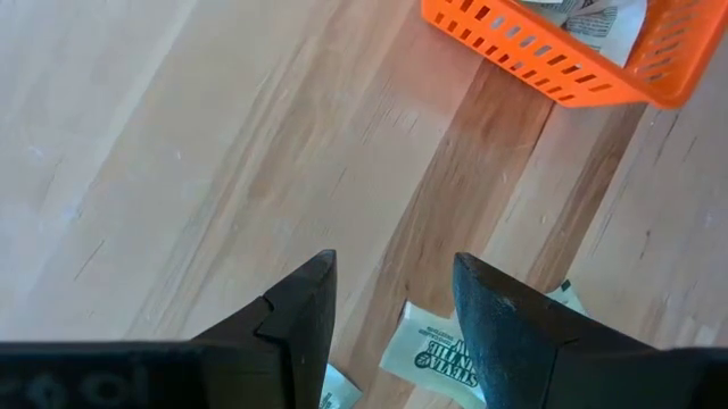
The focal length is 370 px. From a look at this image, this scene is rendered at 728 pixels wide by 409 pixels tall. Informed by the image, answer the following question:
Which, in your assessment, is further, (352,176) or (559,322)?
(352,176)

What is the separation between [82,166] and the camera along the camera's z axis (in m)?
0.169

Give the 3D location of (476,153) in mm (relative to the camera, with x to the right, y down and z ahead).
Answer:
(55, -27, 184)

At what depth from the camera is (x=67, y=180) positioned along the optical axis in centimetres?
16.8

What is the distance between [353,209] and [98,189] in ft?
0.390

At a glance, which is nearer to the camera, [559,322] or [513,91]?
[559,322]

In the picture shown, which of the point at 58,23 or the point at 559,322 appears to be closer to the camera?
the point at 559,322

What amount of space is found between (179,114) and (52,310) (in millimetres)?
107

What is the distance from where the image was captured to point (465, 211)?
0.183m

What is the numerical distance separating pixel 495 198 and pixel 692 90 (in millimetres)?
84

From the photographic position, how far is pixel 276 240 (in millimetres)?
175

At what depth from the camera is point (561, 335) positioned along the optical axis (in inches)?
2.41

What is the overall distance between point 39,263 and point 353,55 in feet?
0.575

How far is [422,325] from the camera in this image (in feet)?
0.565

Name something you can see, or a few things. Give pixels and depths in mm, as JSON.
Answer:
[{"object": "packet", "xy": [427, 352], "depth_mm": 173}]

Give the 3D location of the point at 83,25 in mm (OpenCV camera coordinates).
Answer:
(-132, -86, 170)

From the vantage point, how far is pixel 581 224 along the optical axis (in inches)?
7.38

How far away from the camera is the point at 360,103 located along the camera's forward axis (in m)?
0.180
